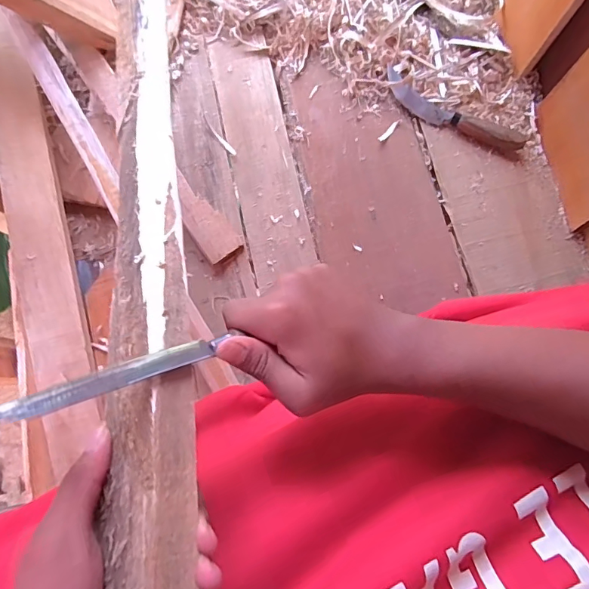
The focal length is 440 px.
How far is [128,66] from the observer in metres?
0.385

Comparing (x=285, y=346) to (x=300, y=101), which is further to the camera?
(x=300, y=101)

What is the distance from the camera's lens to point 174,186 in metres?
0.324

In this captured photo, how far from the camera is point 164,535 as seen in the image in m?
0.227

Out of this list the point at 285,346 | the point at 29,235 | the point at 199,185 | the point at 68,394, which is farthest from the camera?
the point at 199,185

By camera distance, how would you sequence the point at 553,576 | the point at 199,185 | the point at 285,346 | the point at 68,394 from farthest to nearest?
the point at 199,185 → the point at 553,576 → the point at 285,346 → the point at 68,394

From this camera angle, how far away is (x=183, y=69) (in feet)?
2.044

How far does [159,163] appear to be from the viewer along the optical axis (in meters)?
0.331

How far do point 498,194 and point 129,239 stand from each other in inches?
18.30

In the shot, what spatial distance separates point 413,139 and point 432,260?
17.4cm

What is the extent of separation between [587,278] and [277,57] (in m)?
0.518

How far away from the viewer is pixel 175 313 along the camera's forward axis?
281mm

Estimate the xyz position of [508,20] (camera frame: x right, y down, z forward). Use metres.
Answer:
(0.295, -0.380, 0.574)

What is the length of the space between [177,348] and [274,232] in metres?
0.326

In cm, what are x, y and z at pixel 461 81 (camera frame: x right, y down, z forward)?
(22.9, -29.4, 58.0)

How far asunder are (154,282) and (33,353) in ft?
0.977

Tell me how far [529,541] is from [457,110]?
1.675 ft

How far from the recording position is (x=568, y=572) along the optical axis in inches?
11.78

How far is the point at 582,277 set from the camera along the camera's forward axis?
54.5 cm

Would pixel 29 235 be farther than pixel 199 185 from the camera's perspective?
No

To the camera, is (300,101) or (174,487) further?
(300,101)

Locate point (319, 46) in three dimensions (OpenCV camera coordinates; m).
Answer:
(0.036, -0.354, 0.610)

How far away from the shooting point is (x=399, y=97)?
0.592m
